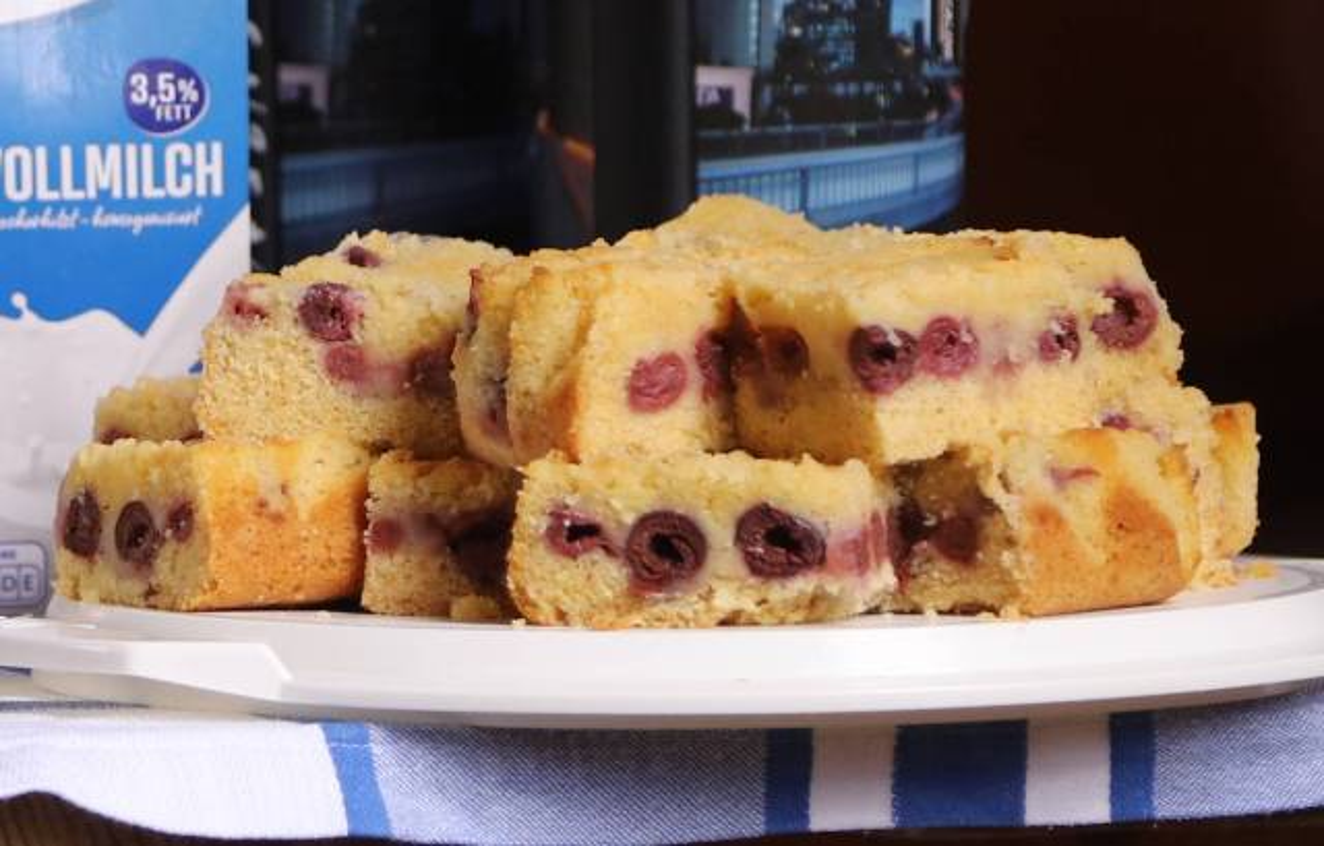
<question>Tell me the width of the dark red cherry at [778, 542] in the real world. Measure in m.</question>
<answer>0.020m</answer>
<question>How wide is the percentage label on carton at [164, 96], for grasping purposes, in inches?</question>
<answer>0.9in</answer>
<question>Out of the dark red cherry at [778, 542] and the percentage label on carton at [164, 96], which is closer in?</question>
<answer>the dark red cherry</answer>
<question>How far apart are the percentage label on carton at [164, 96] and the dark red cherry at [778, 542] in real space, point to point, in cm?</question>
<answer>25.3cm</answer>
